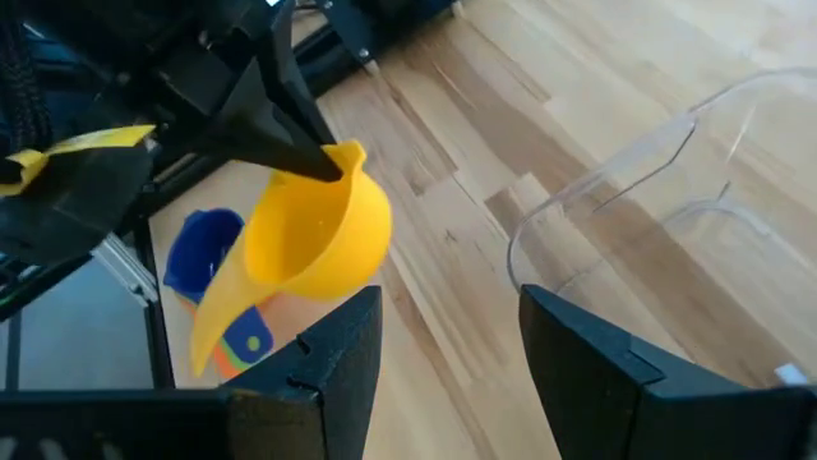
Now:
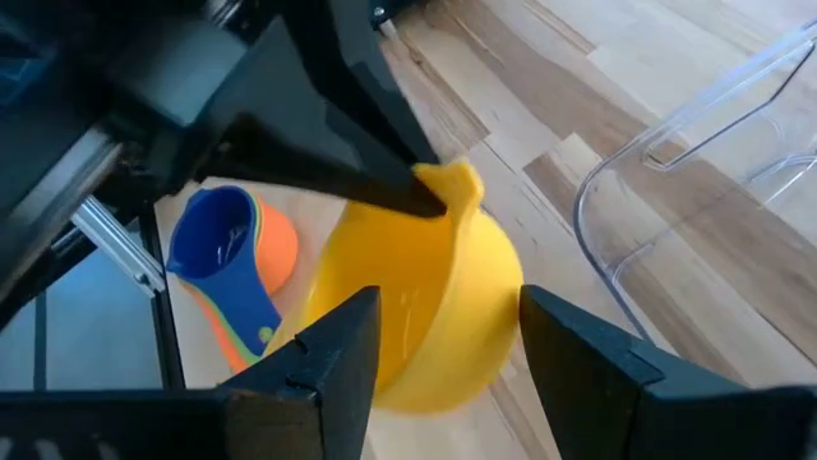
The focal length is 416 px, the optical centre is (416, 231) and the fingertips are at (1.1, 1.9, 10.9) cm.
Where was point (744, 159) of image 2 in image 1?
[666, 200]
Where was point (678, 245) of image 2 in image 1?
[608, 274]
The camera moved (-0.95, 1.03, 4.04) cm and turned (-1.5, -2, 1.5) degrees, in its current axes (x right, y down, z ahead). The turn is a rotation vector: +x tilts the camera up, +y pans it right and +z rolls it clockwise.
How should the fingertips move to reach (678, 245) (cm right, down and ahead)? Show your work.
In image 1: (608, 274)
Lens distortion: small
Corrected for the turn = (608, 274) rotated by (1.5, 2, -1.5) degrees = (626, 258)
Shift in x = 626 - 678 = -52 px
Pixels from centre = 626 - 416 = 210 px
Depth = (focal length * move right - pixels from centre * move ahead) / shift = (416 * (-0.95) - 210 * 4.04) / (-52) = (-395.2 - 848.4) / (-52) = -1243.6 / (-52) = 23.9 cm
Right of the camera = (x - centre x) * depth / focal length = (678 - 416) * 23.9 / 416 = 15.1 cm
Down from the camera = (y - centre y) * depth / focal length = (245 - 231) * 23.9 / 416 = 0.8 cm
Offset = (right, down, depth) - fingertips = (15.1, 0.8, 23.9) - (1.1, 1.9, 10.9) = (14.0, -1.1, 13.0) cm
If I closed now, would that point be between the fingertips? no
